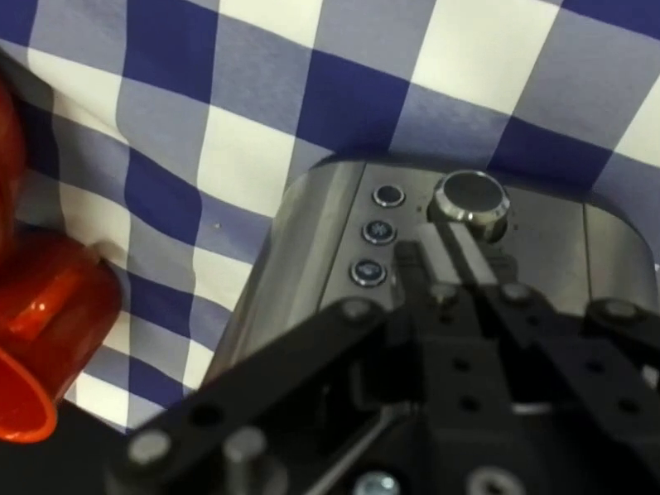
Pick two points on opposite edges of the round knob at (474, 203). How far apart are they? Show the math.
Actual span: about 2.5 cm
Edges: (435, 188), (508, 216)
Span in the image = sqrt((508 - 435)^2 + (216 - 188)^2) = 78 px
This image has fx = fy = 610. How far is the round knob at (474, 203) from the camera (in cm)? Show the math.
Distance from the camera = focal length * actual span / span in the image = 610 * 2.5 / 78 = 19.6 cm
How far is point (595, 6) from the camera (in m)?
0.202
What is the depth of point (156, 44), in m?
0.255
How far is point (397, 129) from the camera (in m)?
0.247
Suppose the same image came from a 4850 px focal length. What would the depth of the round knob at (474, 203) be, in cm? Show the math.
Distance from the camera = focal length * actual span / span in the image = 4850 * 2.5 / 78 = 155.4 cm
